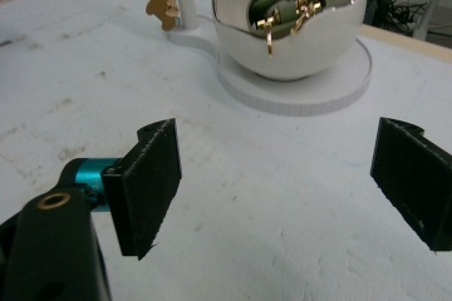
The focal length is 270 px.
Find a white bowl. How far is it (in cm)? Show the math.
Pixel: (309, 50)
Opposite edges: (220, 40), (354, 40)
Apparent size = 354 - 220 = 134 px
Physical size ≈ 11.5 cm
Depth = focal length * physical size / apparent size = 270 * 11.5 / 134 = 23.2 cm
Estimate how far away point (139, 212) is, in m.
0.079
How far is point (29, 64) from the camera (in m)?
0.319
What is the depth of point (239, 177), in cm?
21.0
